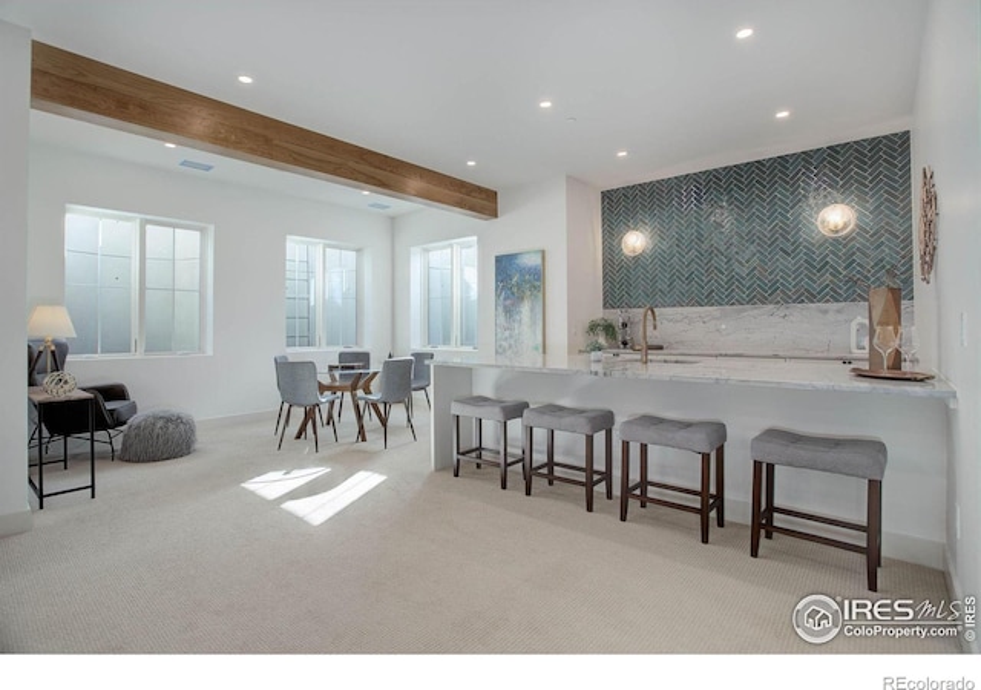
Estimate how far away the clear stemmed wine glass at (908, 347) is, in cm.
305.3
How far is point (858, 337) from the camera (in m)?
4.492
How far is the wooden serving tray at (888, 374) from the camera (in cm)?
225.6
